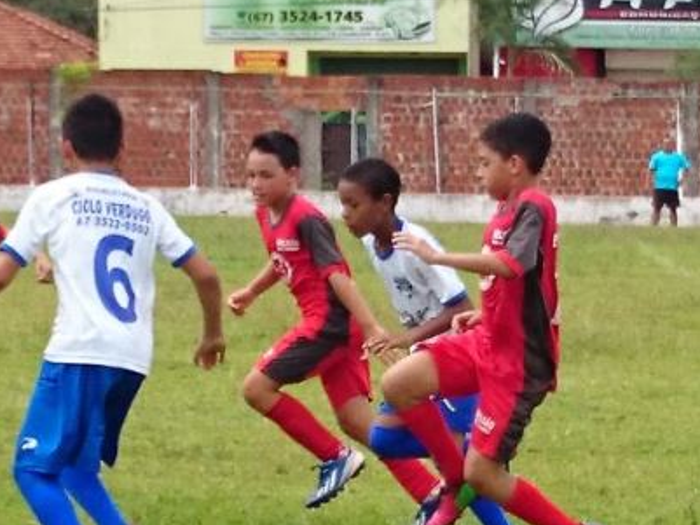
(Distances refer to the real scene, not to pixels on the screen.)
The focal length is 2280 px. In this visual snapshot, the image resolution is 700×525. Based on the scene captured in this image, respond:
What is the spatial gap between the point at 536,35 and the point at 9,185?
15.0 m

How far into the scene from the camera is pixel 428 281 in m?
9.07

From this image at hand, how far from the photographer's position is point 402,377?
824 centimetres

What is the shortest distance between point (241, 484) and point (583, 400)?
404cm

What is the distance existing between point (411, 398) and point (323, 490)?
58.5 inches

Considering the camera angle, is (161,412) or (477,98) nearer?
(161,412)

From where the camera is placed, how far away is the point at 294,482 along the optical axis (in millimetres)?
10829

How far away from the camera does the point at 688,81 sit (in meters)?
43.8

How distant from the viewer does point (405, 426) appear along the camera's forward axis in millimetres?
8802

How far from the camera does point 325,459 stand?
32.1 ft

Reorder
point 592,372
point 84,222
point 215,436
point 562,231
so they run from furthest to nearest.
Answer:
1. point 562,231
2. point 592,372
3. point 215,436
4. point 84,222

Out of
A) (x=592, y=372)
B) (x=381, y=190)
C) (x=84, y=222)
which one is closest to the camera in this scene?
(x=84, y=222)

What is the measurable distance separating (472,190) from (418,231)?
3183 centimetres

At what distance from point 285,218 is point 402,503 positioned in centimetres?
154

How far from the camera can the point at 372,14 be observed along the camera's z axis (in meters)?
50.6

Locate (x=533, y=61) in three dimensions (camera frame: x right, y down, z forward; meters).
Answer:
(4.13, -4.53, 51.98)

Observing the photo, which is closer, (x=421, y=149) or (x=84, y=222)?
(x=84, y=222)

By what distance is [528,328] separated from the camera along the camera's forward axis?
776 centimetres

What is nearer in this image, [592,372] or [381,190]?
[381,190]

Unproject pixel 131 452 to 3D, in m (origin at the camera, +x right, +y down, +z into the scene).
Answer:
(-1.12, 0.98, 11.63)

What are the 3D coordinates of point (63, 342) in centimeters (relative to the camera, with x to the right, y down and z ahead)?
(-91, 26, 724)

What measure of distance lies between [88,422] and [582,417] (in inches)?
254

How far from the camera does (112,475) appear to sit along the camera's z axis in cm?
1076
